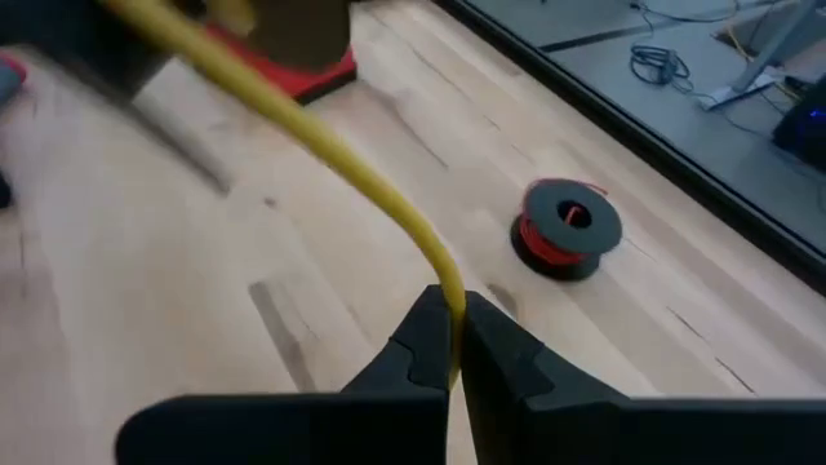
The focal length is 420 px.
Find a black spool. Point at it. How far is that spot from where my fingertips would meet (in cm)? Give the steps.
Where the fingertips would meet: at (455, 307), depth ~ 10.9 cm
Black spool: at (586, 238), depth ~ 26.9 cm
Forward = object depth - fingertip depth = 26.9 - 10.9 = 16.0 cm
Right of the fingertips ~ 10.0 cm
Down from the fingertips ~ -1.7 cm
Straight-line distance = sqrt(forward**2 + right**2 + down**2) = sqrt(16.0**2 + 10.0**2 + (-1.7)**2) = 18.9 cm
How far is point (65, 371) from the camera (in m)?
0.206
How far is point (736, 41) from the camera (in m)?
2.565
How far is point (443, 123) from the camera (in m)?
0.381
